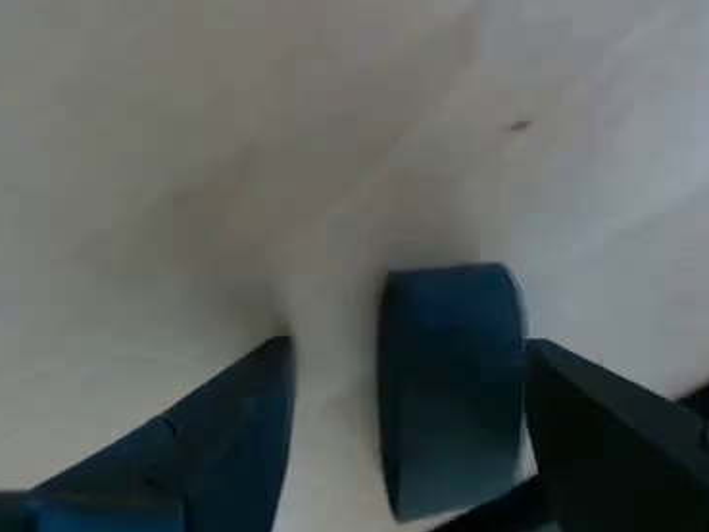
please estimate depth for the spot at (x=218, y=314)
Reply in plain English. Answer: As far as I can tell, the spot at (x=218, y=314) is 10.6 cm from the camera.
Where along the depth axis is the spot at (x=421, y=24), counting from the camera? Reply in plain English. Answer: As far as I can tell, the spot at (x=421, y=24) is 9.1 cm from the camera.
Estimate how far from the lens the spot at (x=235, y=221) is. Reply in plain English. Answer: In this image, the depth of the spot at (x=235, y=221) is roughly 9.9 cm.
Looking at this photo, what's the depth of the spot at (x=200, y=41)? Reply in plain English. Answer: The spot at (x=200, y=41) lies at roughly 8.7 cm from the camera.
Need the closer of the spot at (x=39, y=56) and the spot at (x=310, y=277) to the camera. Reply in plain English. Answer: From the camera's viewpoint, the closer of the spot at (x=39, y=56) and the spot at (x=310, y=277) is the spot at (x=39, y=56).
